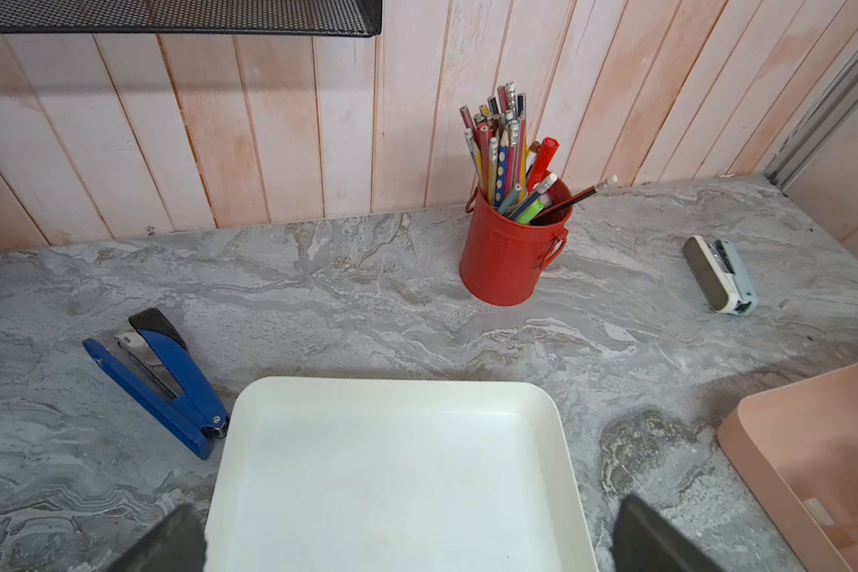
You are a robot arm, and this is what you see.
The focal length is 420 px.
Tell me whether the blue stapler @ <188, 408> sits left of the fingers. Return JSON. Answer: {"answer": true}
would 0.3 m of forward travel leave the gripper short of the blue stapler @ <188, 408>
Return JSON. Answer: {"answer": false}
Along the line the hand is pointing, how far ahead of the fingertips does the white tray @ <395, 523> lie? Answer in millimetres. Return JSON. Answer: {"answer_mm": 145}
